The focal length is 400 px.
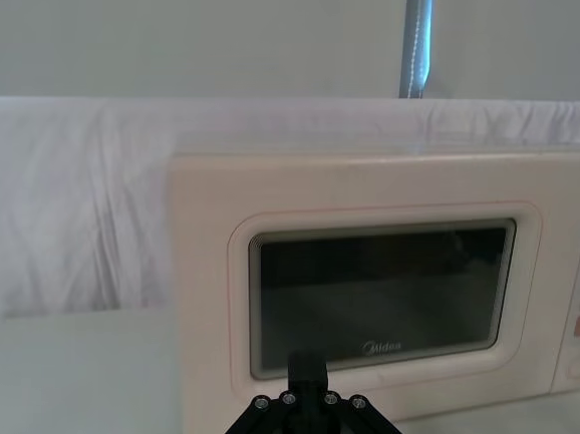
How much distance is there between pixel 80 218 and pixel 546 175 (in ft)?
1.943

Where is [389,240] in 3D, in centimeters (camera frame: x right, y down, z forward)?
(7.7, 1.8, 30.7)

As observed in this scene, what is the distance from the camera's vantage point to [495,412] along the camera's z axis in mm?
380

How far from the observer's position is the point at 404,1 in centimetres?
86.6

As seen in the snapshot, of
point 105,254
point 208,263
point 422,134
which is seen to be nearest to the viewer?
point 208,263

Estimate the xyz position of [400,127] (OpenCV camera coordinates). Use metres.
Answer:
(0.186, -0.150, 0.673)

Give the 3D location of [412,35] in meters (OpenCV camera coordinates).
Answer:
(0.272, -0.403, 0.885)

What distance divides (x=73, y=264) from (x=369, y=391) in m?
0.493

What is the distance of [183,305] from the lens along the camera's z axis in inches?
10.80

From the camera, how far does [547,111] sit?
73.4cm

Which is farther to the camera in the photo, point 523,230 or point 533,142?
point 533,142

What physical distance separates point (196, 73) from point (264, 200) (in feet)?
2.135

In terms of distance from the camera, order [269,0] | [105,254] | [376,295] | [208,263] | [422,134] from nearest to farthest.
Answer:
[208,263] < [376,295] < [105,254] < [422,134] < [269,0]

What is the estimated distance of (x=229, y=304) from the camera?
28.2 centimetres

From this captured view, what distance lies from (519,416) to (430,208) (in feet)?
0.776

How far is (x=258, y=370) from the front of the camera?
309mm

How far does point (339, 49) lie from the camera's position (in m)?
0.866

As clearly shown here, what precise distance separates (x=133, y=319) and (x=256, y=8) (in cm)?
65.0

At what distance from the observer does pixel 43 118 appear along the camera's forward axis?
556 millimetres

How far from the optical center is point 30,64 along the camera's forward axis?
74.8 cm

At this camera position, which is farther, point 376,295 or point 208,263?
point 376,295

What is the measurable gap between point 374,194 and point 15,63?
0.788 meters

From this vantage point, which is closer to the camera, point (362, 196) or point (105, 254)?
point (362, 196)
